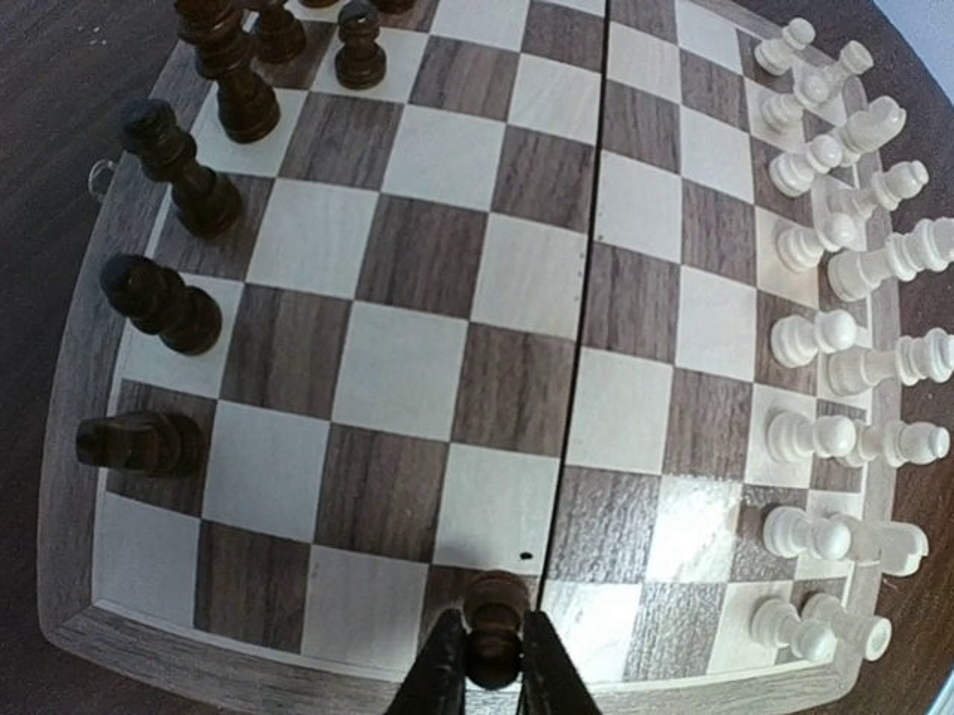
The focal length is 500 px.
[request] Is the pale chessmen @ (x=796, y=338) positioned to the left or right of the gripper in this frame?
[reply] right
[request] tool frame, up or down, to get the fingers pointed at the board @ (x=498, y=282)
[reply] up
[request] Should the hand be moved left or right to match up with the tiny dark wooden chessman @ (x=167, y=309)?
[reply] left
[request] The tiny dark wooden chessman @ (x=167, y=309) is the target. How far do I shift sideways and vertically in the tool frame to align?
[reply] 6.8 cm left, then 6.2 cm up
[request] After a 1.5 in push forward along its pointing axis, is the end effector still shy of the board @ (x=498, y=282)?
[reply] yes
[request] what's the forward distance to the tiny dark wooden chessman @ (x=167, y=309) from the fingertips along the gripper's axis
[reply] 2.2 cm
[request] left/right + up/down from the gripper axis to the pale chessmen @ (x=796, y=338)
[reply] 9.3 cm right, then 4.0 cm up
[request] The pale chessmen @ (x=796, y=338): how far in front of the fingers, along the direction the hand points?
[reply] 6.5 cm
